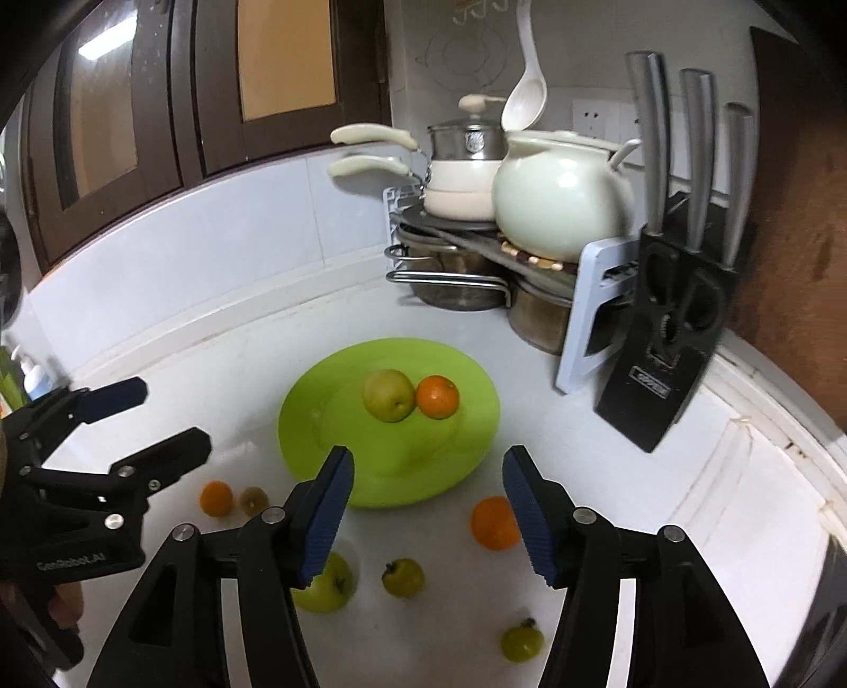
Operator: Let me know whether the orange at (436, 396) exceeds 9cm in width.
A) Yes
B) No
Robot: B)
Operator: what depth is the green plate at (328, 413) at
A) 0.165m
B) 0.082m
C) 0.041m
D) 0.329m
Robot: D)
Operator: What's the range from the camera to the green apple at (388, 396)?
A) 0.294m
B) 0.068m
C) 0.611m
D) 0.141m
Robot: A)
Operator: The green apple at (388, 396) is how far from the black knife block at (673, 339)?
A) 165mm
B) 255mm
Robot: B)
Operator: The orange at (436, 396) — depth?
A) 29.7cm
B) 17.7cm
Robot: A)
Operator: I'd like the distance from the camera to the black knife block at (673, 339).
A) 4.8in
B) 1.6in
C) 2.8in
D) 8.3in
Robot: D)
